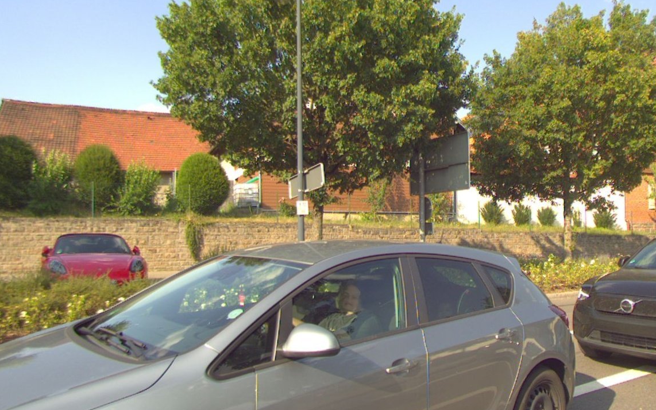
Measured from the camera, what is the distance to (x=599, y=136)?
1737 cm

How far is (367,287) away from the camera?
3331 mm

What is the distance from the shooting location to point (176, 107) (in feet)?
44.4

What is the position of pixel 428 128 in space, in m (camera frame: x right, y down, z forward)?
(2.39, -1.72, 13.43)

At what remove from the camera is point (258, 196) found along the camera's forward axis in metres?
26.5

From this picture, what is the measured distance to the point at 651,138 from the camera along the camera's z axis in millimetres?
16414

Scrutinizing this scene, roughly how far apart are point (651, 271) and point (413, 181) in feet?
32.4

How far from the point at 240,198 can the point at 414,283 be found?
76.4 feet

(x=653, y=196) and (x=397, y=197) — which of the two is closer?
(x=397, y=197)

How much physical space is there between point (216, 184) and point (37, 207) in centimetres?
623

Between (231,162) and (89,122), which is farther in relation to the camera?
(89,122)

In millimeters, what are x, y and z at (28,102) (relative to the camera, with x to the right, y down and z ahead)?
(-20836, -6825, 42379)

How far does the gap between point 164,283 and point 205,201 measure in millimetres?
19876

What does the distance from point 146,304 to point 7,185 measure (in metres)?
20.1

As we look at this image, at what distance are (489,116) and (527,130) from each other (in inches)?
83.9

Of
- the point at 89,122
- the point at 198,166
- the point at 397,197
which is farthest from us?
the point at 89,122

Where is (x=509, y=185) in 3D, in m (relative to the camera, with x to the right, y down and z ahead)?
(5.99, -0.64, 18.35)

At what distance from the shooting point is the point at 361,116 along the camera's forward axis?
39.7 feet

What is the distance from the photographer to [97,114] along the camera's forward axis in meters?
43.0

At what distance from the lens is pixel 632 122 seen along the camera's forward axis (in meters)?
16.3

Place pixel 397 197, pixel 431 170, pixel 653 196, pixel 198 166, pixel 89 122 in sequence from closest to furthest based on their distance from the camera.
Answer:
pixel 431 170
pixel 198 166
pixel 397 197
pixel 653 196
pixel 89 122

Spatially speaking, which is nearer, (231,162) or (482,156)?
(231,162)

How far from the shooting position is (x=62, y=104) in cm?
4312
